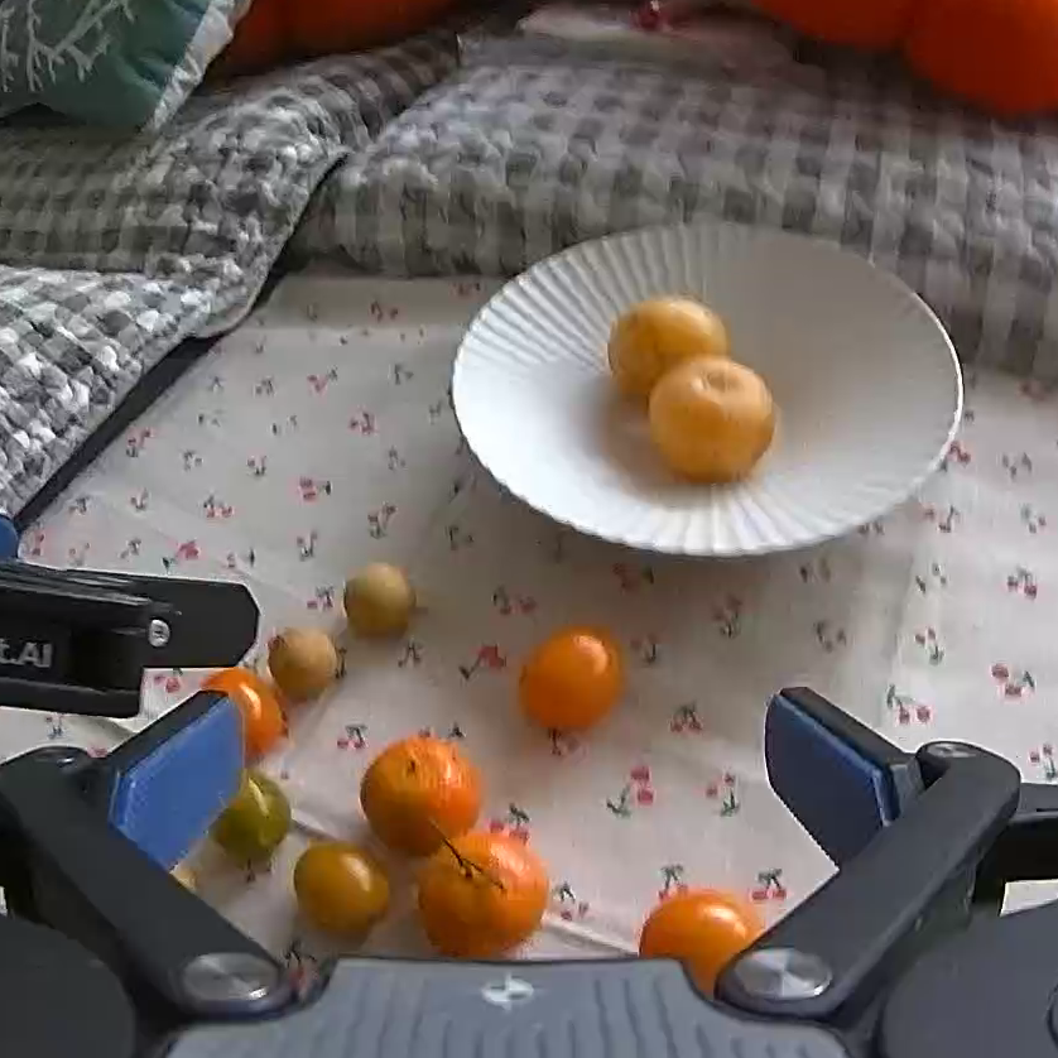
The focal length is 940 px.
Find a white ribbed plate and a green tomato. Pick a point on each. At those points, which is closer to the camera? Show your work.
White ribbed plate: at (851, 352), depth ≈ 39.6 cm
Green tomato: at (255, 820), depth ≈ 28.4 cm
Comparison: 28.4 < 39.6
Closer: green tomato
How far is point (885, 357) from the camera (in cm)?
38.3
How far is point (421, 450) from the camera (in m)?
0.43
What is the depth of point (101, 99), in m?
0.55
